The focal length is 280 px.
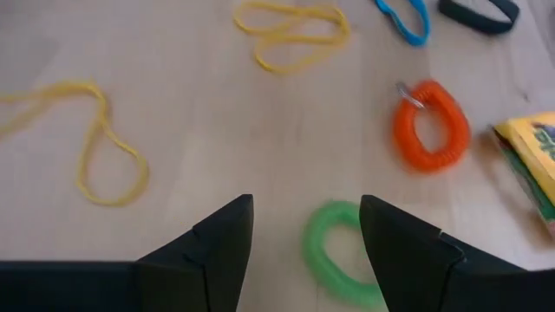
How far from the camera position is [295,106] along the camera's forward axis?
0.164 metres

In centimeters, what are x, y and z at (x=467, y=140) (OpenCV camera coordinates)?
(10.5, -1.0, 15.5)

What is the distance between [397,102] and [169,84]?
13.7 cm

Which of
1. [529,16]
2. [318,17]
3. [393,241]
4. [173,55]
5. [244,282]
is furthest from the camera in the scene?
[529,16]

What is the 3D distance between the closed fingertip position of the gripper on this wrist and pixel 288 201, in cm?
3.0

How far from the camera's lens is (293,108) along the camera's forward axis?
0.536ft

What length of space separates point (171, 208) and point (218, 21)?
13.1cm

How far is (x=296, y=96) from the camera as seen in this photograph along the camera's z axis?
0.549 feet

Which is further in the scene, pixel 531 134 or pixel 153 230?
pixel 531 134

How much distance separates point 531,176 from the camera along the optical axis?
6.03 inches

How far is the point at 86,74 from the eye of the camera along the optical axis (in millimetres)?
161

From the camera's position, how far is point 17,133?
0.142m

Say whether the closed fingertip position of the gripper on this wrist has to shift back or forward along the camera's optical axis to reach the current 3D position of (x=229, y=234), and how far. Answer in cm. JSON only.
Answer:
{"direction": "back", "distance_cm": 3.7}

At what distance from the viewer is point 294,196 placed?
0.140m

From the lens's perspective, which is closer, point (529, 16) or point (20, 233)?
point (20, 233)

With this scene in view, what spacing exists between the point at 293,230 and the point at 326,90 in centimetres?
8.8

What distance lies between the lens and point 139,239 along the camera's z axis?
4.92 inches

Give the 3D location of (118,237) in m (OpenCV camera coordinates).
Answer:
(-0.072, 0.035, 0.124)

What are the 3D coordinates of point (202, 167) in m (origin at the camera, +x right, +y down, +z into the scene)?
(-0.039, 0.004, 0.143)

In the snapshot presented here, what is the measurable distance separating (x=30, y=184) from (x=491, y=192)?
0.233 m

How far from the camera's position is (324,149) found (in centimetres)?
15.3

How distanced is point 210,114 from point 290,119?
45 mm

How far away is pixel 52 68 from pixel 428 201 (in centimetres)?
22.3

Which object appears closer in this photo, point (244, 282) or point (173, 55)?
point (244, 282)

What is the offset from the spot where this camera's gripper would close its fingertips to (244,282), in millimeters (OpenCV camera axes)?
(-25, 35, 11)

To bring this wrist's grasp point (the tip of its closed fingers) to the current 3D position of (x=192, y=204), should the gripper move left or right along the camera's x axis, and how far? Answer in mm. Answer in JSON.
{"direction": "left", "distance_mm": 52}

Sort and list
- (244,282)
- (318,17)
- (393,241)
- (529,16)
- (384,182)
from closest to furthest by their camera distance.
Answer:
(393,241)
(244,282)
(384,182)
(318,17)
(529,16)
